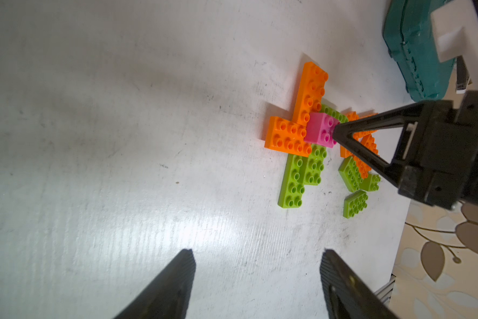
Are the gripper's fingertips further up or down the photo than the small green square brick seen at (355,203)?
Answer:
down
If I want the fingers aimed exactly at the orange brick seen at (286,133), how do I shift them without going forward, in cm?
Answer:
3.1 cm to the right, 2.2 cm up
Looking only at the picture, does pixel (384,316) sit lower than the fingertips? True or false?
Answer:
true
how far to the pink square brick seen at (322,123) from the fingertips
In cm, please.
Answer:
about 14.6 cm
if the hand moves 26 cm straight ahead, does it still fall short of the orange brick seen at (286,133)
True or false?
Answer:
false
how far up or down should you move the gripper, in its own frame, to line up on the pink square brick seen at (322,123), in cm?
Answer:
3.0 cm up
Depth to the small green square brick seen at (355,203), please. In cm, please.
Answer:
about 32.4 cm
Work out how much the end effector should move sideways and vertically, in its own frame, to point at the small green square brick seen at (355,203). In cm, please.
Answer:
17.5 cm to the right, 12.9 cm down
